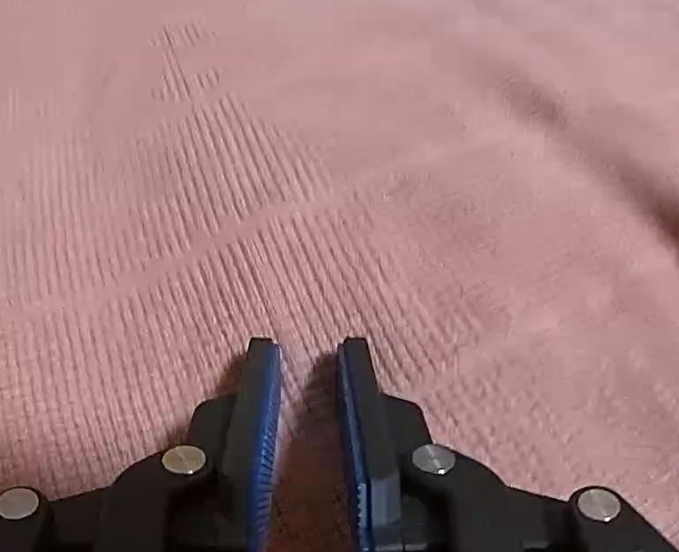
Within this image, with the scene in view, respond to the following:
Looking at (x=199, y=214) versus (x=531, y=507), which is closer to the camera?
(x=531, y=507)

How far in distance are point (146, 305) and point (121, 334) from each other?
11 millimetres

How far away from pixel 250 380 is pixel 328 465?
0.028 m

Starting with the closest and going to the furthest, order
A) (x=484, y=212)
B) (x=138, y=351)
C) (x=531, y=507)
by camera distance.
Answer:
(x=531, y=507), (x=138, y=351), (x=484, y=212)

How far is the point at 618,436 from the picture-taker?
0.402 ft

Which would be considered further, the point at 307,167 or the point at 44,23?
the point at 44,23

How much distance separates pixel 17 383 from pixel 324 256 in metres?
0.090

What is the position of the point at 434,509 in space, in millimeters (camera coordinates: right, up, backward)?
(15, -36, -78)

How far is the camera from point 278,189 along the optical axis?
16.0cm

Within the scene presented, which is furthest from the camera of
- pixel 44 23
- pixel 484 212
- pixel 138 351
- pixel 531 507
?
pixel 44 23

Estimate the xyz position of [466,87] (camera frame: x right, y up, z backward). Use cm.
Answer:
(4.8, 6.9, -19.0)

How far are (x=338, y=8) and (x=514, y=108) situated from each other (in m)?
0.092

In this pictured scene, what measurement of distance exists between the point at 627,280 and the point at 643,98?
0.308ft

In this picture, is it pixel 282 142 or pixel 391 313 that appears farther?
pixel 282 142

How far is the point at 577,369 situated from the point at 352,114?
0.362ft

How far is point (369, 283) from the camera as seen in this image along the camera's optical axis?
144mm

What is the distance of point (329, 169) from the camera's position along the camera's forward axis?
0.165 m

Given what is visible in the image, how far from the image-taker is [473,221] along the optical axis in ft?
0.512

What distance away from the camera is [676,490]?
114 mm

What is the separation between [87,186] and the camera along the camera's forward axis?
0.160 m

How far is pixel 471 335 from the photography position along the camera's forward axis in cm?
13.6

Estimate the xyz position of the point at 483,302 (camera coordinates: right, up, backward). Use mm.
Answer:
(38, -8, -141)

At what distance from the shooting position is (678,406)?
125 mm
